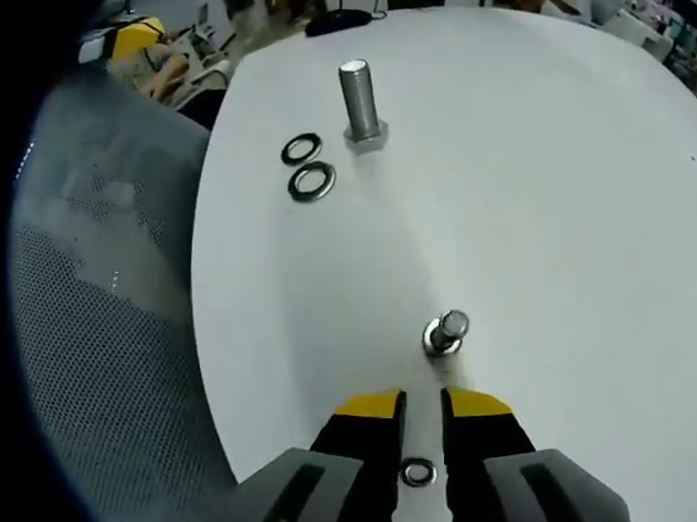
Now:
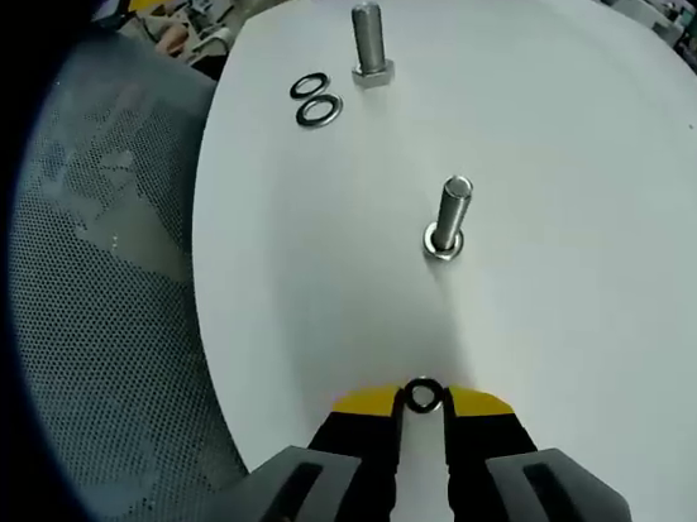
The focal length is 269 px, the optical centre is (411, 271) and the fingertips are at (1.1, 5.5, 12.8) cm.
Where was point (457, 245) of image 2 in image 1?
[455, 344]
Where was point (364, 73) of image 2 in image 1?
[357, 139]
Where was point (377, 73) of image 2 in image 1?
[370, 139]
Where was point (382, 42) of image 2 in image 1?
[374, 104]
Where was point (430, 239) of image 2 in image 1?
[429, 337]
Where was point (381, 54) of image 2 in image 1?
[373, 118]
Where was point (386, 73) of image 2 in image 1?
[380, 138]
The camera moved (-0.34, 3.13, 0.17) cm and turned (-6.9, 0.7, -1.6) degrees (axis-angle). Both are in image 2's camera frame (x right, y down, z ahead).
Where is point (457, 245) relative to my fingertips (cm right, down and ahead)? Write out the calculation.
In image 1: (455, 344)
Lens distortion: small
Without the rotation = (455, 344) rotated by (6.9, -0.7, 1.6) degrees = (449, 311)
Shift in y = 311 - 245 = 66 px
Pixels from centre = 311 - 271 = 40 px
Depth = (focal length · move down - pixels from centre · move ahead) / shift = (269 · 3.13 - 40 · 0.17) / 66 = (841.97 - 6.8) / 66 = 835.17 / 66 = 12.7 cm
Right of the camera = (x - centre x) · depth / focal length = (457 - 411) · 12.7 / 269 = 2.2 cm
Down from the camera = (y - centre y) · depth / focal length = (245 - 271) · 12.7 / 269 = -1.2 cm
From the fingertips = (right, down, depth) - fingertips = (2.2, -1.2, 12.7) - (1.1, 5.5, 12.8) = (1.1, -6.7, -0.1) cm
Would the fingertips close on that exact spot? no
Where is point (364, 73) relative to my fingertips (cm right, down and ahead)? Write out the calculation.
In image 1: (357, 139)
Lens distortion: too large to triangulate
Estimated depth ≈ 16.3 cm
Right of the camera ≈ -3.6 cm
Down from the camera ≈ -15.2 cm
From the fingertips = (right, down, depth) - fingertips = (-3.6, -15.2, 16.3) - (1.1, 5.5, 12.8) = (-4.7, -20.7, 3.5) cm
Would the fingertips close on that exact spot? no
